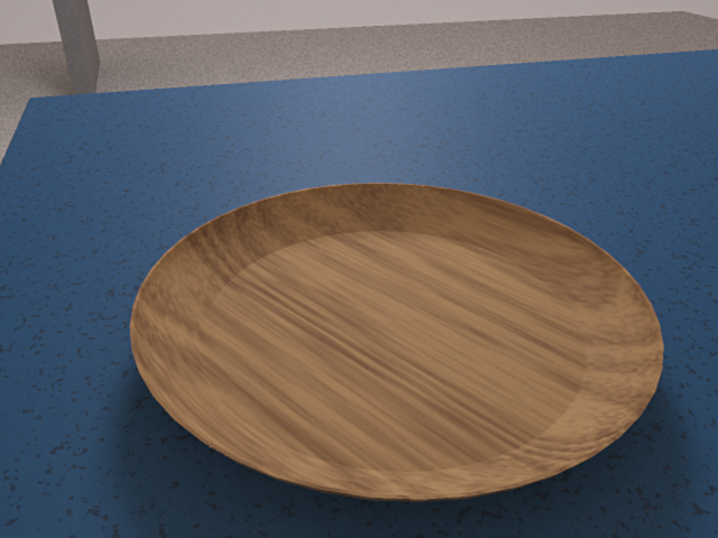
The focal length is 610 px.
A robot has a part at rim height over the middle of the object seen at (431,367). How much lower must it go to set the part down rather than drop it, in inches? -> 0.7
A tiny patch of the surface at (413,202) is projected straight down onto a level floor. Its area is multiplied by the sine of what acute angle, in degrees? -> 51
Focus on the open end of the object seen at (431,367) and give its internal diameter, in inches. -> 7.8
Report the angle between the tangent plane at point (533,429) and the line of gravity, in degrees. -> 89
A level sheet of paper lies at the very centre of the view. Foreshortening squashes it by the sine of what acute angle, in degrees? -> 32
